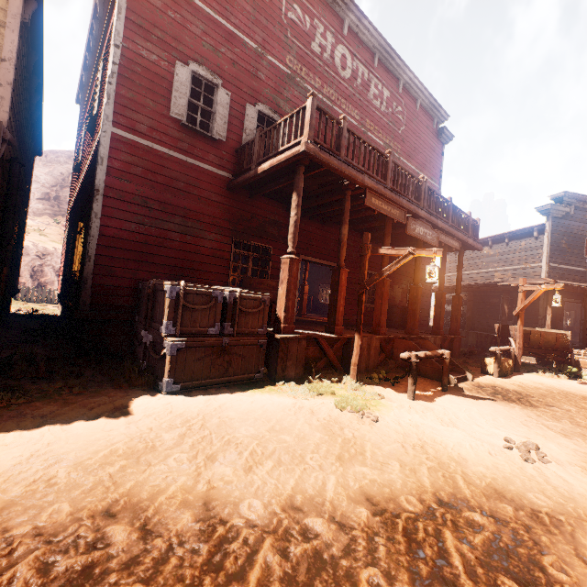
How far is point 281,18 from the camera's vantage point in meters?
9.19

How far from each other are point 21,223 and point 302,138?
37.1ft

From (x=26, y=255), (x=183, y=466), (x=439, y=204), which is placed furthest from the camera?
(x=26, y=255)

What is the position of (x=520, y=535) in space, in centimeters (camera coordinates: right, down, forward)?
(182, 194, 236)

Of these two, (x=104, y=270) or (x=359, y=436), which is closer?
(x=359, y=436)

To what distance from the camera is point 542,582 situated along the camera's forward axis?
1.94m

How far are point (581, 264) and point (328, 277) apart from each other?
14.6 m

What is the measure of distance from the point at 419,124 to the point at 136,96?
13674mm

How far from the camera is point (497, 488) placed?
3.00m

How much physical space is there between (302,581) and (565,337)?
1273 centimetres

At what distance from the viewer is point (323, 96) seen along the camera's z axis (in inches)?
413

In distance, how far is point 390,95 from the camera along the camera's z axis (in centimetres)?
1320

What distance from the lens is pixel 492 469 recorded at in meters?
3.36

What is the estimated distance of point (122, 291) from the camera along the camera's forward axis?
6.66 metres

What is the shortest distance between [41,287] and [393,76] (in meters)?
25.2

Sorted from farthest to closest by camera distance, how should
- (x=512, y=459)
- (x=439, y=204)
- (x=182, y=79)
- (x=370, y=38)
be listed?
(x=370, y=38)
(x=439, y=204)
(x=182, y=79)
(x=512, y=459)

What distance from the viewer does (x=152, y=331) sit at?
523 cm

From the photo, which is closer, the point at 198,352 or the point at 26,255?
the point at 198,352

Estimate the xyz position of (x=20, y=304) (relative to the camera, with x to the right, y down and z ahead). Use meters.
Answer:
(-15.37, 0.59, 16.53)

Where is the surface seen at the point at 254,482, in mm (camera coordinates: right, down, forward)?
(-356, 1729, 2680)

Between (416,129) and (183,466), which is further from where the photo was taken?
(416,129)

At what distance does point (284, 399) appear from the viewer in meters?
5.02

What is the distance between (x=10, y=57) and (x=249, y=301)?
6076 mm
